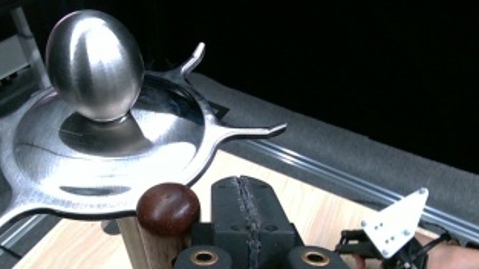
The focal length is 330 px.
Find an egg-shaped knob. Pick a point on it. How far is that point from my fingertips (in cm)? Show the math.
Where the fingertips would meet: pixel (238, 205), depth: about 11.4 cm
Egg-shaped knob: pixel (94, 63), depth: about 10.2 cm
Ahead = object depth - fingertip depth = 10.2 - 11.4 = -1.2 cm
Right of the fingertips: about -4.5 cm
Down from the fingertips: about -4.5 cm
Straight-line distance = sqrt(ahead^2 + right^2 + down^2) = sqrt((-1.2)^2 + (-4.5)^2 + (-4.5)^2) = 6.5 cm
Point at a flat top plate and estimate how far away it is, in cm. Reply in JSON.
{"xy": [92, 153], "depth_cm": 11.6}
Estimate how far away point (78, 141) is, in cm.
11.8
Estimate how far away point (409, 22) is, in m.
1.112
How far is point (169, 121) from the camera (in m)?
0.128
